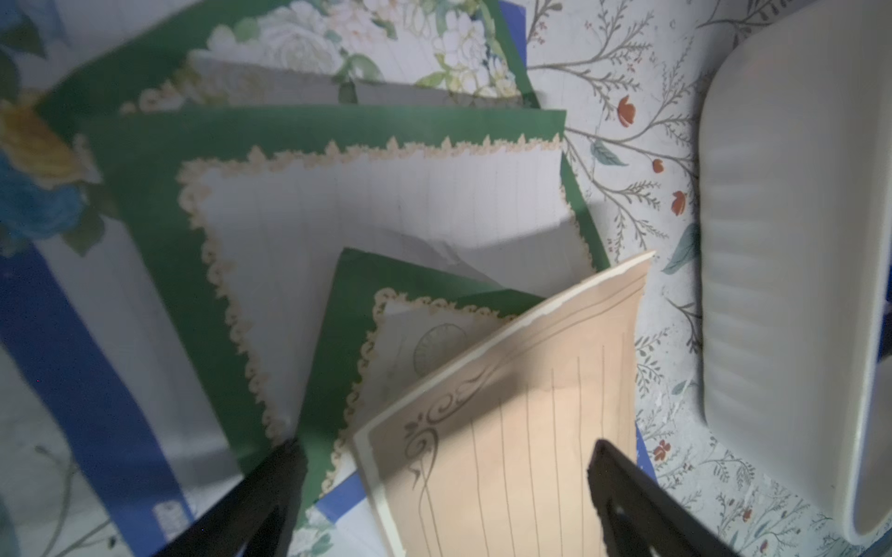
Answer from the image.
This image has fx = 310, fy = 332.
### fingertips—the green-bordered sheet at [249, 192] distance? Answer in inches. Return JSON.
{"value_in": 3.4}

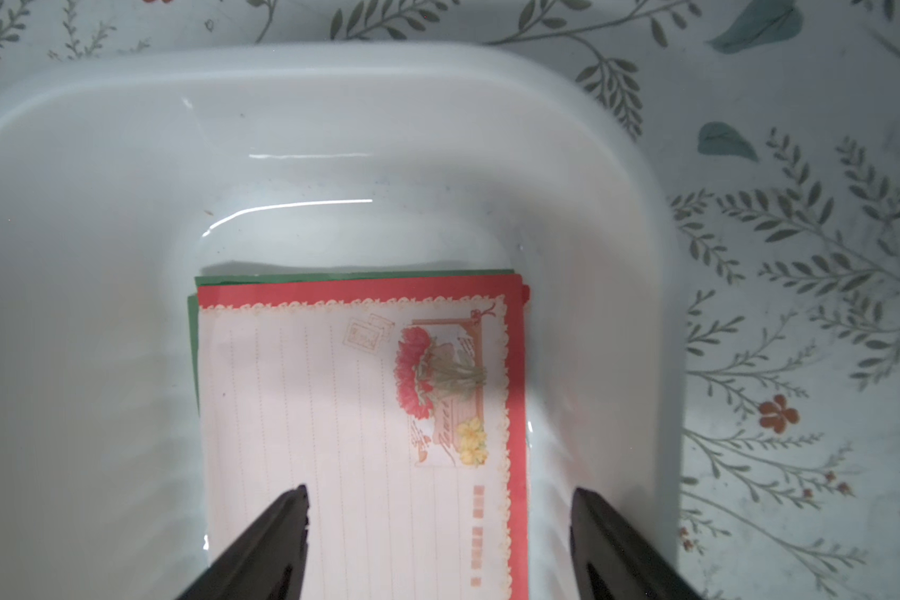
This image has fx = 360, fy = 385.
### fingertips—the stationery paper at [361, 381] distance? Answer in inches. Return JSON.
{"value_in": 2.2}

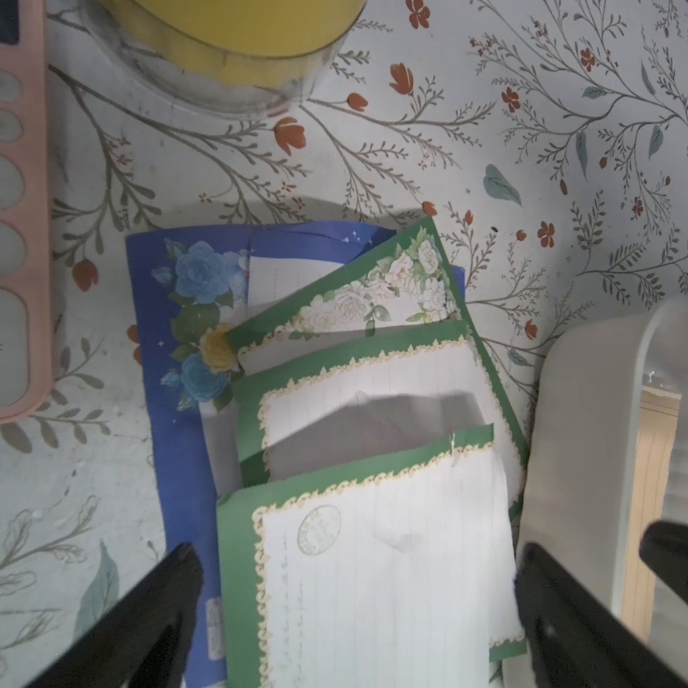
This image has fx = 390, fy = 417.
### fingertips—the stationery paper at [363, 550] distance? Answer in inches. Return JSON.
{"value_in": 2.8}

